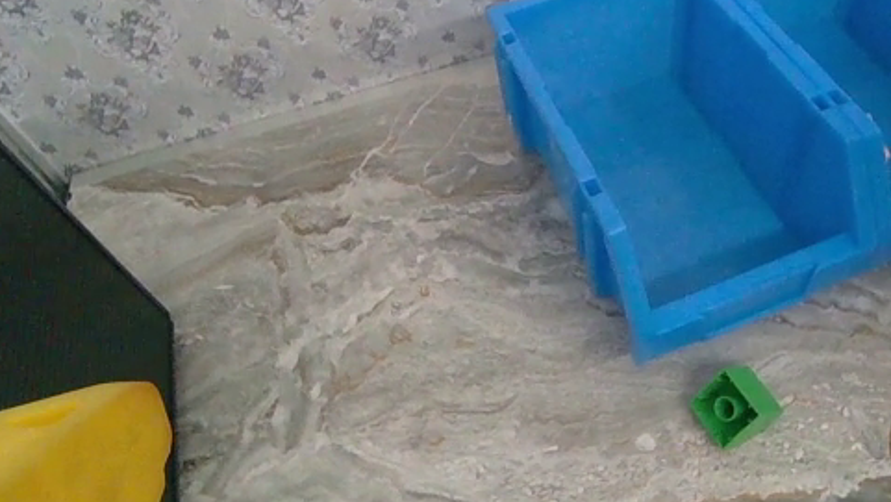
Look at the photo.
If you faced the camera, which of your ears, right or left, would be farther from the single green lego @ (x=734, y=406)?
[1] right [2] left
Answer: 1
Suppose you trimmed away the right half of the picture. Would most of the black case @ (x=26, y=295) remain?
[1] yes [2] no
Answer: 1
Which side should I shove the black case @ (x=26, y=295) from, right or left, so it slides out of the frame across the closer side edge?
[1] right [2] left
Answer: 1
